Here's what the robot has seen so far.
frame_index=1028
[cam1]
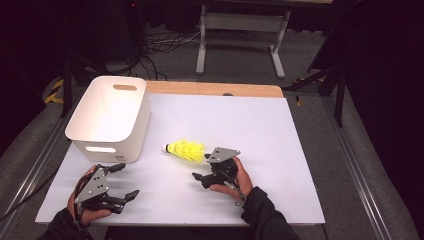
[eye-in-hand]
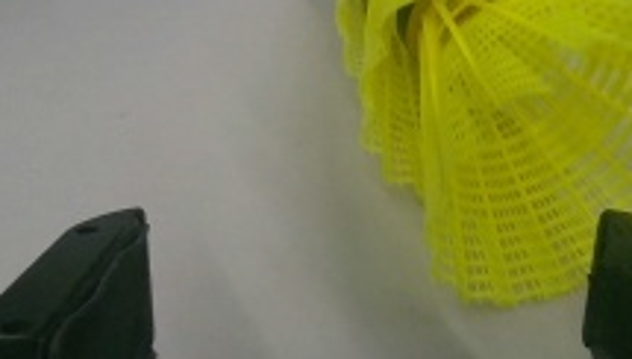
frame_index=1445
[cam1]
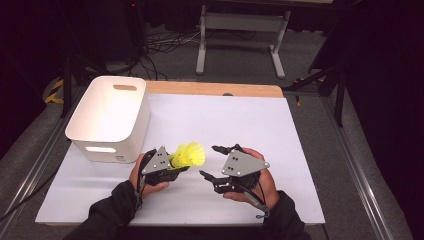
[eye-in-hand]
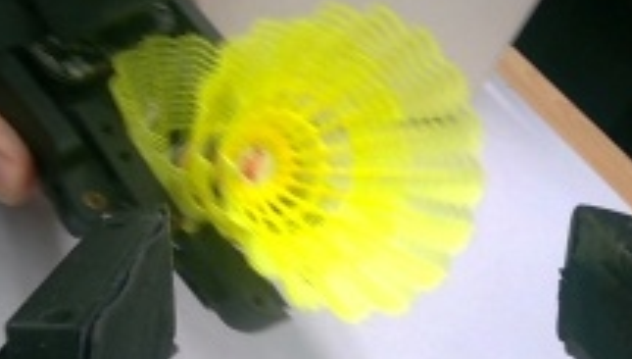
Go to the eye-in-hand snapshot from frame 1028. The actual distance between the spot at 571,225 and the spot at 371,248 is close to 4 cm.
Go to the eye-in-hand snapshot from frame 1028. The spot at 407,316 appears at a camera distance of 13 cm.
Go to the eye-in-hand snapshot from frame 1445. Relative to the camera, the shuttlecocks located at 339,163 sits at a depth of 17 cm.
